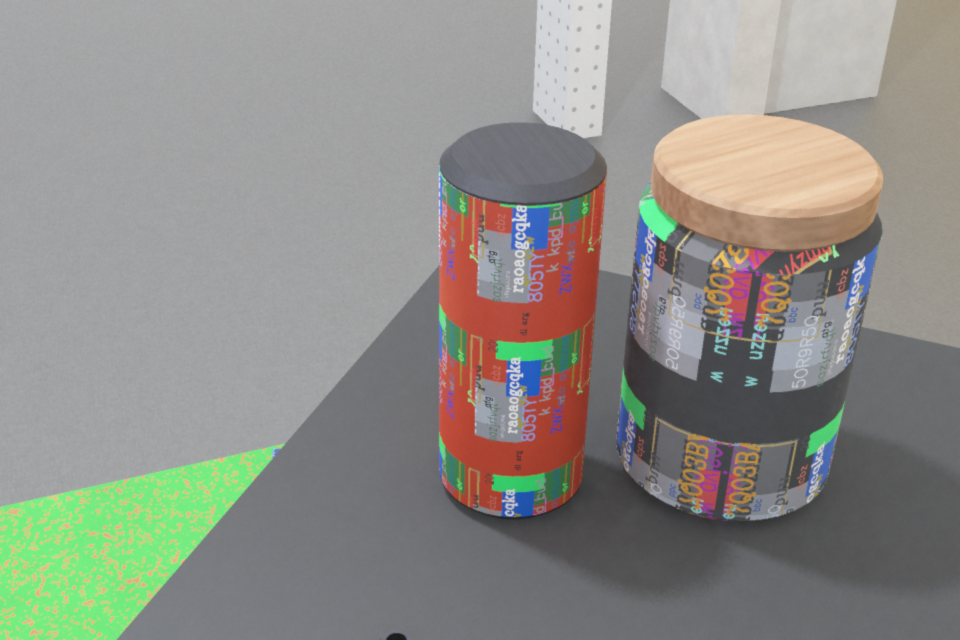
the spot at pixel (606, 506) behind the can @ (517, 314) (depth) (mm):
60
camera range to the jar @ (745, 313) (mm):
391
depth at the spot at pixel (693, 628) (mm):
403
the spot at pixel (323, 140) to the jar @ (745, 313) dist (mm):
2604
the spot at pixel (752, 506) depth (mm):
434
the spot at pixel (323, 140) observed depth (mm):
2921
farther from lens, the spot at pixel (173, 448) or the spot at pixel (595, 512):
spot at pixel (173, 448)
